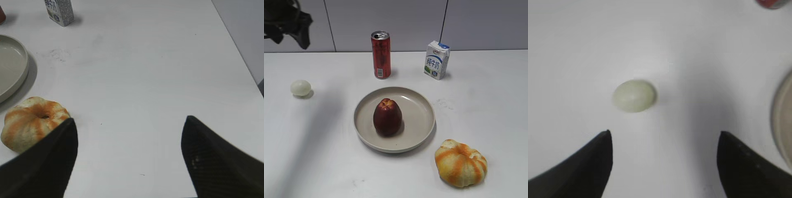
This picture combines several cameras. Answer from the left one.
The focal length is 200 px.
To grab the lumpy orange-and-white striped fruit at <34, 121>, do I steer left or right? left
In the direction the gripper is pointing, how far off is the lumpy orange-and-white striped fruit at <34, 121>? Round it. approx. 7 inches
